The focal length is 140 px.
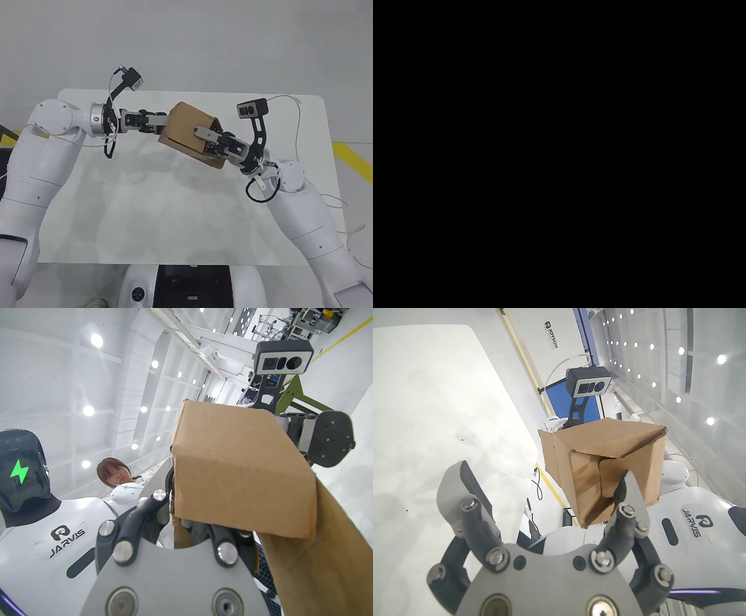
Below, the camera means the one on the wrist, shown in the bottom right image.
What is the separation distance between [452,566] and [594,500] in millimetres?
108

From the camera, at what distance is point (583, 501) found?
0.122 meters

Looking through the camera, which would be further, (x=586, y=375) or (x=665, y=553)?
(x=665, y=553)

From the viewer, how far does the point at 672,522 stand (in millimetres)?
340

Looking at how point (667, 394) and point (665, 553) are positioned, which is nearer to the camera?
point (665, 553)

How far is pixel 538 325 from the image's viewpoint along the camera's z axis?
2161mm

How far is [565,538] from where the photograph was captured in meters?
0.551

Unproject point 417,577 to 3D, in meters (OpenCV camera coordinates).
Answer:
(-0.218, 0.184, 0.201)

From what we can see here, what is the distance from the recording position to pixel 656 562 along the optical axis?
6.6 cm

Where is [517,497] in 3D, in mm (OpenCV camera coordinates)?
(-128, 124, 523)

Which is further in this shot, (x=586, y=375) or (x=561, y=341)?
(x=561, y=341)

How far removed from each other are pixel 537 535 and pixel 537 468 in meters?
1.183

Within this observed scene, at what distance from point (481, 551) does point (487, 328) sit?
100.96 inches

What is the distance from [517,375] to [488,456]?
232.6cm

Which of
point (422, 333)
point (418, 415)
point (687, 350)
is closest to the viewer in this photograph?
point (418, 415)

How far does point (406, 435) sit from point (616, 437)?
1.121 feet

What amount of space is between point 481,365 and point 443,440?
351 mm

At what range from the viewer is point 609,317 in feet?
17.083

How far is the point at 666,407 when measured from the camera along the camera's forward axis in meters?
4.681

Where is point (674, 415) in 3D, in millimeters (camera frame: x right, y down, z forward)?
(4138, -1645, 4463)

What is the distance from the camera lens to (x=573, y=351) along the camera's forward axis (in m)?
2.327

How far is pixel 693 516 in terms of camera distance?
31.1cm

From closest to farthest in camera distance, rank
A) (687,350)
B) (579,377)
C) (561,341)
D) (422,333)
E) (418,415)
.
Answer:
(579,377), (418,415), (422,333), (561,341), (687,350)
